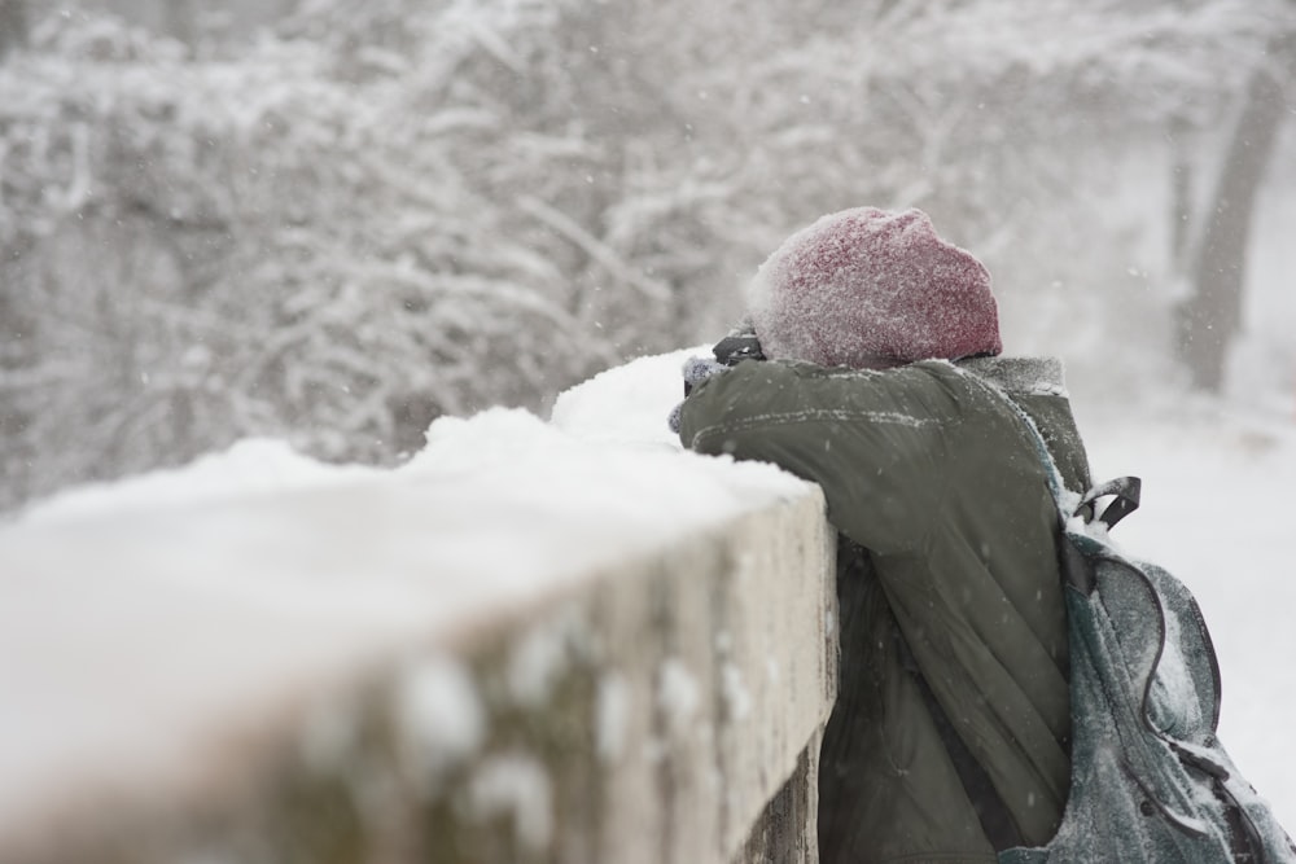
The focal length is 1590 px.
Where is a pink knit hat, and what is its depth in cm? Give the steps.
Pixel: (872, 293)
Endpoints: (751, 290), (992, 298)
Size in pixels = sqrt((992 - 751)^2 + (298 - 290)^2) = 241 px
Real size: about 23.0 cm
Depth = focal length * real size / size in pixels = 1590 * 23.0 / 241 = 151.7 cm
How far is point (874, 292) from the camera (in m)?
1.511
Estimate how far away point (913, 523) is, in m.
1.265
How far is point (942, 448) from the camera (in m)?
1.285
